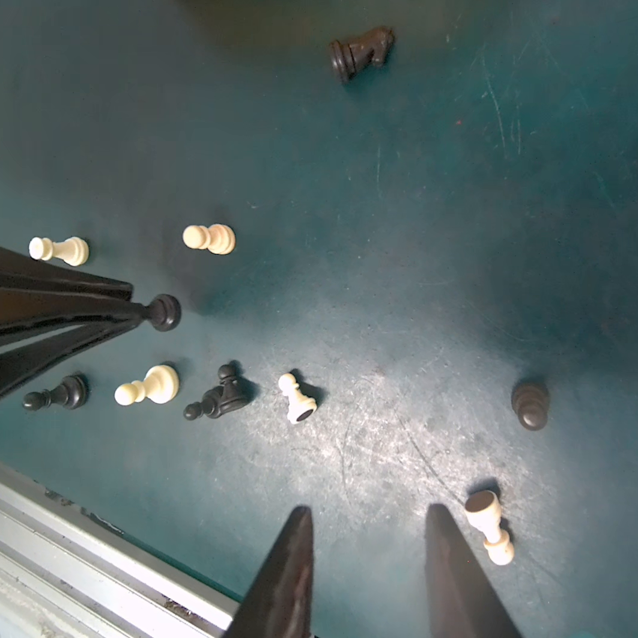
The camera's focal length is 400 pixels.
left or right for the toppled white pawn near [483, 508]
Right.
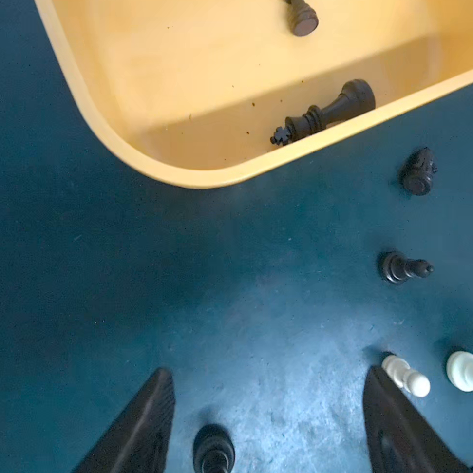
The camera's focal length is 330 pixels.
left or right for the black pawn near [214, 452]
Left.
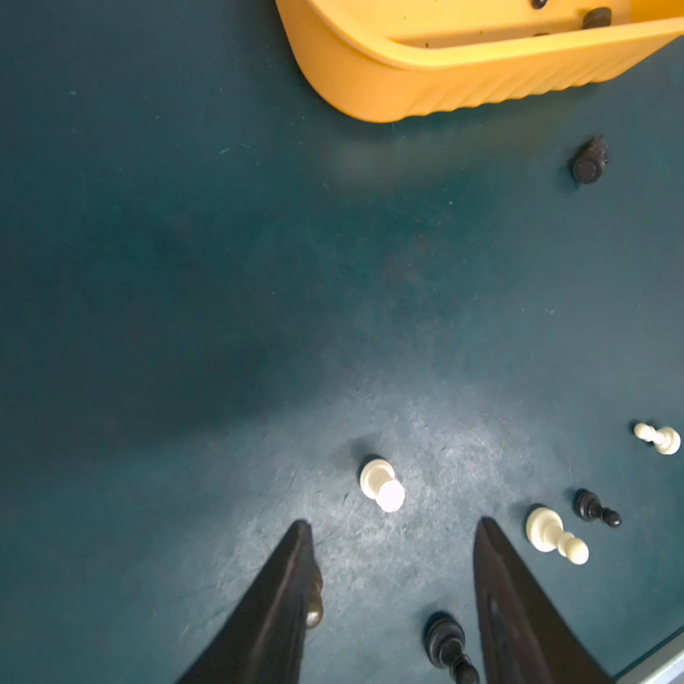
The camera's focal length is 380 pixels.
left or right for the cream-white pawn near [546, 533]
Right.
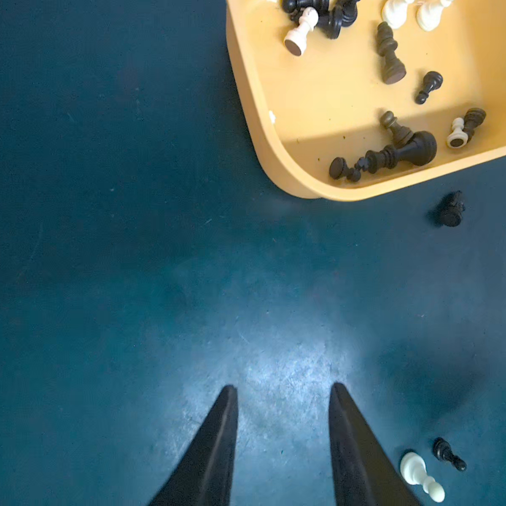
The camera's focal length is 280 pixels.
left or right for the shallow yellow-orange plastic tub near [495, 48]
Right.
